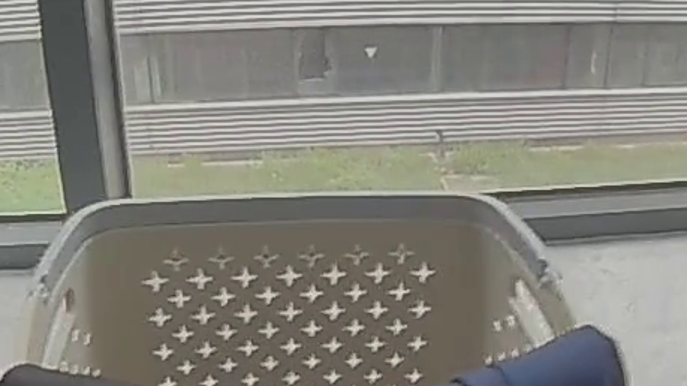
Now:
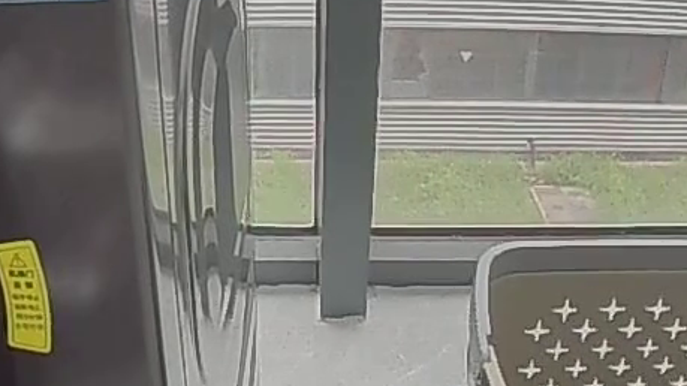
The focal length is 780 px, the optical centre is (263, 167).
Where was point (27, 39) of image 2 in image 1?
out of view
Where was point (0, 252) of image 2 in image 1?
out of view
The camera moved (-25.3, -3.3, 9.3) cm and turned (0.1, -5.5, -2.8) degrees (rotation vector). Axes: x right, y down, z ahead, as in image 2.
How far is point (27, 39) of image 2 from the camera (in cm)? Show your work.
Same point in image 1: out of view, so can't triangulate
Estimated depth ≈ 25.7 cm
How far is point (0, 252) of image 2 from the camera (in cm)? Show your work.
Same point in image 1: out of view, so can't triangulate
Estimated depth ≈ 29.5 cm
